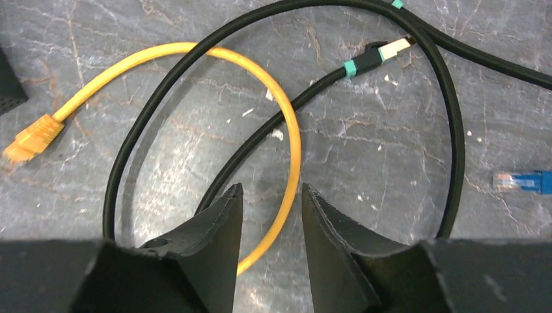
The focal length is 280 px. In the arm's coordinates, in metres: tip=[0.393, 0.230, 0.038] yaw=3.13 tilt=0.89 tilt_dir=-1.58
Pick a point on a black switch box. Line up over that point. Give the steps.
Black switch box: pixel (12, 92)
Spot straight below the gripper: (273, 185)
Offset right in the image ≈ -0.159 m
Offset up in the image ≈ 0.057 m
Image right, in the arm's axes = (cos(yaw), sin(yaw)) = (cos(3.13), sin(3.13)) = (-1.000, 0.012)
Image up, in the arm's axes = (-sin(yaw), cos(yaw)) = (-0.012, -1.000)
Move = offset right · image right + offset up · image up = -0.159 · (-1.000, 0.012) + 0.057 · (-0.012, -1.000) = (0.158, -0.059) m
Target = tip + move = (0.393, 0.230) + (0.158, -0.059) = (0.551, 0.171) m
Distance to move = √(0.158² + (-0.059)²) = 0.169 m
Already lined up (within 0.02 m)? 0.169 ≥ 0.02, so no
